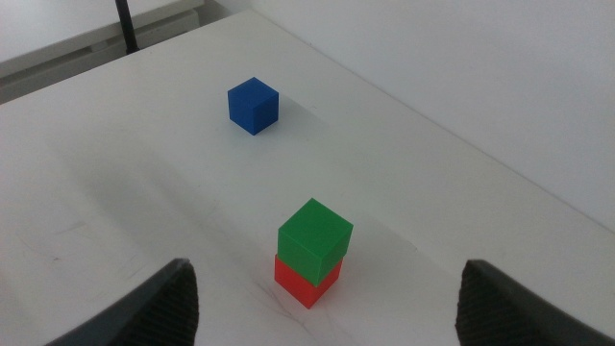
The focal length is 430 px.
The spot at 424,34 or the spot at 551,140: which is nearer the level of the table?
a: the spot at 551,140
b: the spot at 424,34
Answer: a: the spot at 551,140
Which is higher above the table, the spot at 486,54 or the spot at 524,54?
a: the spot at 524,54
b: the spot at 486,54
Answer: a: the spot at 524,54
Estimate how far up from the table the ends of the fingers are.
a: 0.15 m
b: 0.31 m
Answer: b: 0.31 m
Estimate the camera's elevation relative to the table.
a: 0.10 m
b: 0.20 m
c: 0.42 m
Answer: c: 0.42 m
